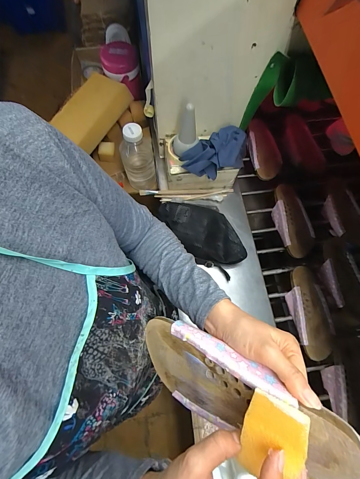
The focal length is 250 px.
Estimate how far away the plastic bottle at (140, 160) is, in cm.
71.5
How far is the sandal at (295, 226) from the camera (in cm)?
72.4
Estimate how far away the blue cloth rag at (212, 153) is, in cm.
63.5
